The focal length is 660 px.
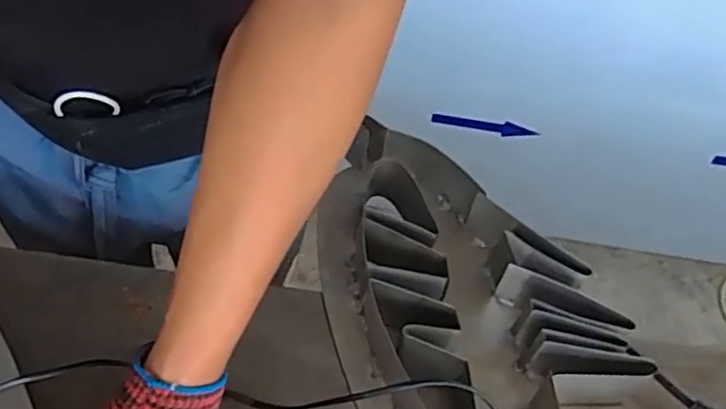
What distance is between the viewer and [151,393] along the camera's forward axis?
0.35 meters

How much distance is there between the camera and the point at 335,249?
22.99 inches

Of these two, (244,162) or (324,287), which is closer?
(244,162)

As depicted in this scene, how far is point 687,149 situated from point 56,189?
6.235 feet

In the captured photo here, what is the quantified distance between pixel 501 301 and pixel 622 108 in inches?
70.88

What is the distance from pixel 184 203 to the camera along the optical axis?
0.62 m

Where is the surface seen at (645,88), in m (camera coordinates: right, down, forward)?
(0.868, -0.350, 2.182)

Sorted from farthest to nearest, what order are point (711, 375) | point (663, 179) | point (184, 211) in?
point (663, 179) → point (184, 211) → point (711, 375)

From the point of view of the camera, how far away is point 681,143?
2.06m

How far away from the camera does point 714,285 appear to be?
1.58 m

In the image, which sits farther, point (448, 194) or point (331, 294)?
point (448, 194)

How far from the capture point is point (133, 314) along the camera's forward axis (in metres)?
0.53

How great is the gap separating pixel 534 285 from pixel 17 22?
425 millimetres

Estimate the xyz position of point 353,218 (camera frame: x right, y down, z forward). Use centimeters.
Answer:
(-1.1, 1.4, 59.6)

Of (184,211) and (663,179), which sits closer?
(184,211)

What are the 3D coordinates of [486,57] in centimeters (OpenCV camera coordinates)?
(46.0, -55.3, 263.7)

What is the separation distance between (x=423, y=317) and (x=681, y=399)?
195 mm

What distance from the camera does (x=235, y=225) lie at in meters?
0.36

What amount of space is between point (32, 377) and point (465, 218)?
0.39 m

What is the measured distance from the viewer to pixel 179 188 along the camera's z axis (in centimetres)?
61.3

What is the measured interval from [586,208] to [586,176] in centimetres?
10.4

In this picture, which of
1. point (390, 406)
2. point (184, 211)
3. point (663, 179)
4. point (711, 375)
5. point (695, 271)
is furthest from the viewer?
point (663, 179)

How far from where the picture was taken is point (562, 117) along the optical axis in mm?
2309
